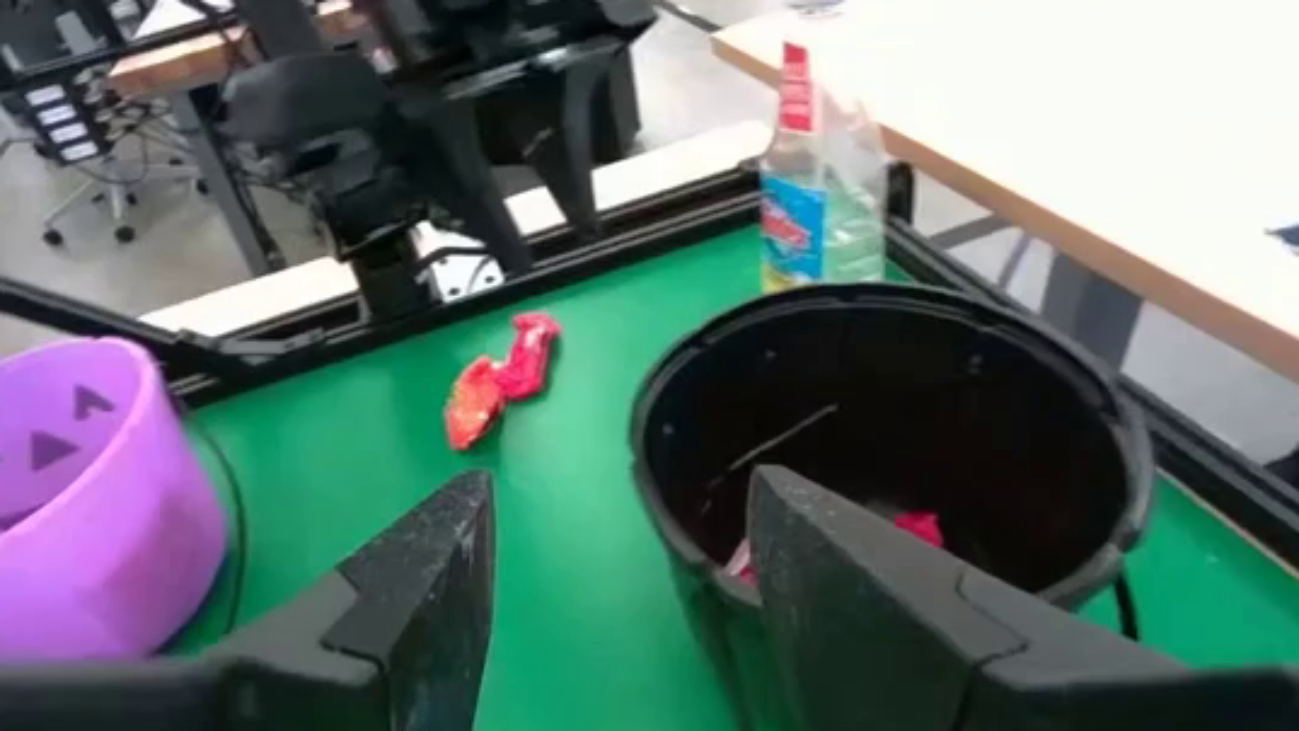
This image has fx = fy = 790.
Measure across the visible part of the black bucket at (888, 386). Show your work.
Physical size ≈ 17.5 cm
Edge pixels: (646, 507), (1134, 410)
Size in the image = √((1134 - 646)² + (507 - 410)²) = 498 px
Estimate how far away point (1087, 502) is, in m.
0.289
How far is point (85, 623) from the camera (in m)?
0.389
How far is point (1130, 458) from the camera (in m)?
0.262
